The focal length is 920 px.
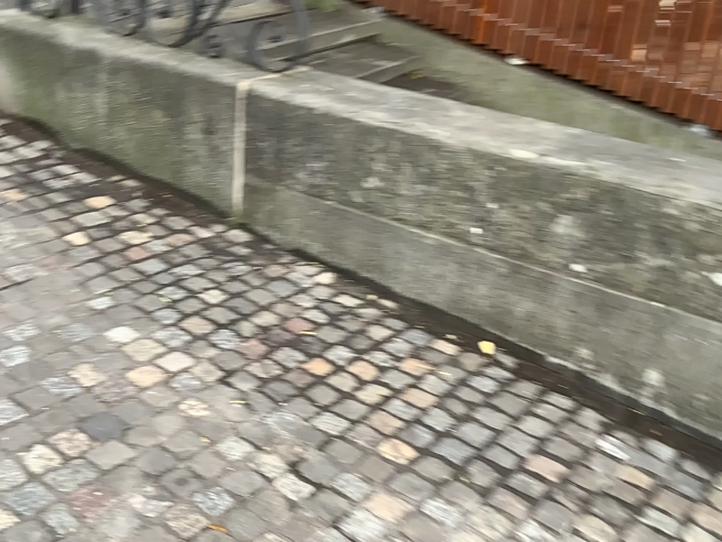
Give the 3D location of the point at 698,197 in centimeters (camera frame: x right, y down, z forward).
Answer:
(93, -20, 262)

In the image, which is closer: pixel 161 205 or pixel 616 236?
pixel 616 236

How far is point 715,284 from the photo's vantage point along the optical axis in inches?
104

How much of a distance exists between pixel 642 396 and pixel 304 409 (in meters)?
1.05

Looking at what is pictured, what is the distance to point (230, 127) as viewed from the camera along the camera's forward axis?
134 inches

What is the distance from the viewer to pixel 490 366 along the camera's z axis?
2.95 metres

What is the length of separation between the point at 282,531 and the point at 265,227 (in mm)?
1582

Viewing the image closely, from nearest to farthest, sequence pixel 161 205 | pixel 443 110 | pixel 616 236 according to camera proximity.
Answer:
pixel 616 236, pixel 443 110, pixel 161 205

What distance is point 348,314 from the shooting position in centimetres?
308

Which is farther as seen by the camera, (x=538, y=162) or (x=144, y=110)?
(x=144, y=110)

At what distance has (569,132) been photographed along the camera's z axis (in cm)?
304

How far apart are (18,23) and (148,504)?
8.94 feet

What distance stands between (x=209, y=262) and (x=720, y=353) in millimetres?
1679

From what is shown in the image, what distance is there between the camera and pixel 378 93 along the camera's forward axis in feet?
10.9

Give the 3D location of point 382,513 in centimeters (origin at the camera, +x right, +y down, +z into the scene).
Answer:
(5, 58, 218)

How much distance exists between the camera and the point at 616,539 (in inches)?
89.3

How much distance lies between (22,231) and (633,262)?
205 centimetres

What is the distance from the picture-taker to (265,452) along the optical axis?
2.33 meters

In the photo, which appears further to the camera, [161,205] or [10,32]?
[10,32]

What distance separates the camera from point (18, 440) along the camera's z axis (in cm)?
219

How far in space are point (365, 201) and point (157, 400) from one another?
43.2 inches

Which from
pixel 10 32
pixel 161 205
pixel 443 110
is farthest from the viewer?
pixel 10 32

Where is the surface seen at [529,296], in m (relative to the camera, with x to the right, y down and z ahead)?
(0.53, 0.08, 2.95)
